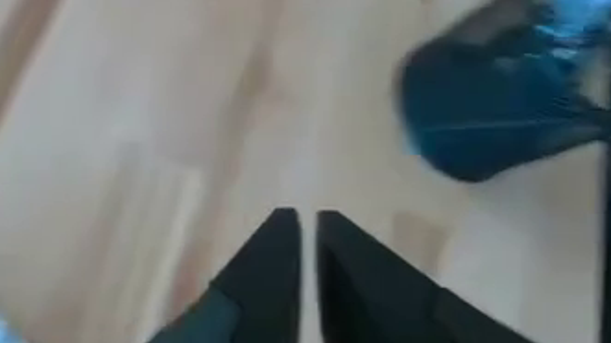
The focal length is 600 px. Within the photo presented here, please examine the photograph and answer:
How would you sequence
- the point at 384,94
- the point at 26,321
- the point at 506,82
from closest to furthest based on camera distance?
1. the point at 26,321
2. the point at 506,82
3. the point at 384,94

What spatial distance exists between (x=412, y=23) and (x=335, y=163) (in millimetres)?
101

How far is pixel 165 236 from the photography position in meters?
0.25

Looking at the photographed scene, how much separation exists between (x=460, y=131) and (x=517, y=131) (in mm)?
29

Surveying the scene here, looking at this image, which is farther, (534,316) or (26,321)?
(534,316)

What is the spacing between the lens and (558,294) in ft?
1.08

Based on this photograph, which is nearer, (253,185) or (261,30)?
(253,185)

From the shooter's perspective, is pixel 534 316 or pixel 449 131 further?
pixel 534 316

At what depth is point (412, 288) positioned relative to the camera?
0.08m

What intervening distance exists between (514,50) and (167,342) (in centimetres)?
22.5

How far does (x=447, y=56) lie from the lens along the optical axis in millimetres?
287

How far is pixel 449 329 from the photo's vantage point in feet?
0.22

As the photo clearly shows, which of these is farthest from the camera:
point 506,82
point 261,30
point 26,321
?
point 261,30

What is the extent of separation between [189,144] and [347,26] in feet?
0.37

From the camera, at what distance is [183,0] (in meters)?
0.28

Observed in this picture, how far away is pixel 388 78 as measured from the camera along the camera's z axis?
31.8cm

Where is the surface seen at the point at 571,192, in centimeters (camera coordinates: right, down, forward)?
(15.1, 1.1, 35.3)

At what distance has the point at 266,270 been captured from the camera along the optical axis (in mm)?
79

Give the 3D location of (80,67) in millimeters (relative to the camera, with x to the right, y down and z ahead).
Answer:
(-97, -45, 250)

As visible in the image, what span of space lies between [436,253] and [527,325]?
0.06 m

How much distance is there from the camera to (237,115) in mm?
276

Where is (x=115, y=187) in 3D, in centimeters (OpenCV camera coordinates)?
(-7.9, 0.6, 24.5)

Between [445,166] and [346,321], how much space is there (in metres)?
0.24
